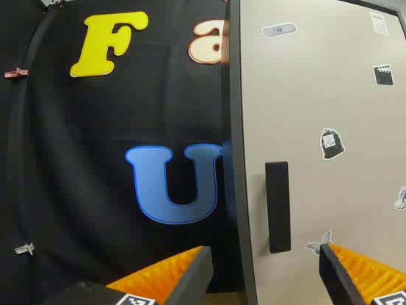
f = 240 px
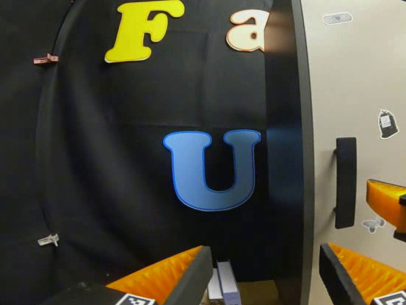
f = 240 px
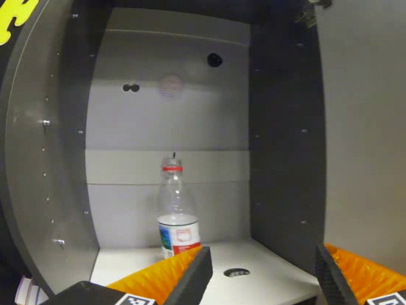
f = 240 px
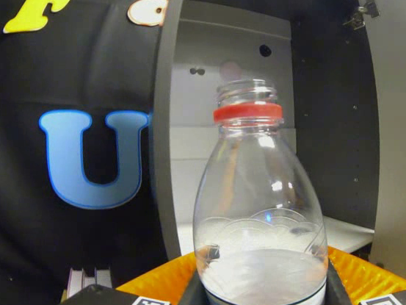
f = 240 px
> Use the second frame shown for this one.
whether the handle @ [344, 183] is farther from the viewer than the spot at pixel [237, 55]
No
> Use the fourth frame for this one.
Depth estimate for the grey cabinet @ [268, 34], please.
Roughly 56.4 cm
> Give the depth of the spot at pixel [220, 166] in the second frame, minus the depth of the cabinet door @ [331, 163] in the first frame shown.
46.3 cm
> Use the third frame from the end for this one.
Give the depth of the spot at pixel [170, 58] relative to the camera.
Roughly 76.6 cm
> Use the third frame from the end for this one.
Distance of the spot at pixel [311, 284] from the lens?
Roughly 31.3 cm
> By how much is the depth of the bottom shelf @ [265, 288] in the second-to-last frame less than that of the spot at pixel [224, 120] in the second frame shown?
45.4 cm
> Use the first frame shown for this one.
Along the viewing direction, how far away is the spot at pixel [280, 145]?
Roughly 30.6 cm
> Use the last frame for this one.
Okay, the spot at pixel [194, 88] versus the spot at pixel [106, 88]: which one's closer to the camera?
The spot at pixel [194, 88]
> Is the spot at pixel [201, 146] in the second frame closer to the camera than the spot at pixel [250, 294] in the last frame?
No
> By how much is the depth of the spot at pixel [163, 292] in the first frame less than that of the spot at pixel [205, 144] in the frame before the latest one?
42.2 cm
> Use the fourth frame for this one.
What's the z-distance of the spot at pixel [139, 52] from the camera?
Roughly 64.5 cm
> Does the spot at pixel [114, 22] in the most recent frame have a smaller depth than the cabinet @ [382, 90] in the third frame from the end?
No
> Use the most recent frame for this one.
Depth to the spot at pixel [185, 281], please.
Roughly 10.3 cm
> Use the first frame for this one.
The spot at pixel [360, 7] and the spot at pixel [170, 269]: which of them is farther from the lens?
The spot at pixel [360, 7]
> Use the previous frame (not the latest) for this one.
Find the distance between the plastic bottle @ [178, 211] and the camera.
Roughly 33.7 cm
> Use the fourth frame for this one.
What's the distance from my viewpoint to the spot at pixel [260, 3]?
Roughly 48.5 cm
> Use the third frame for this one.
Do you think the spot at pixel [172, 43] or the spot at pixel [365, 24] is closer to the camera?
The spot at pixel [365, 24]
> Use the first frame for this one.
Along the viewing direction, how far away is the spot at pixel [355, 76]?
Roughly 29.5 cm
